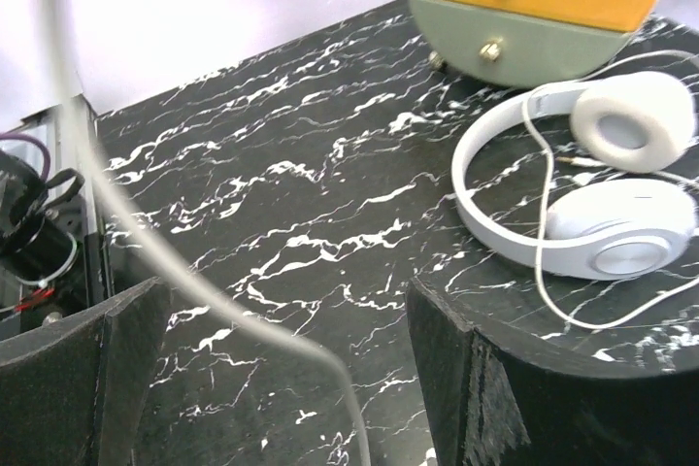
If someone accidentally deleted half the image and the ear cup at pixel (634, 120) vanished, which half went, right or left?
Right.

Sliding the ear cup straight sideways out of the frame, which way is the longer trip, left or right?
Left.

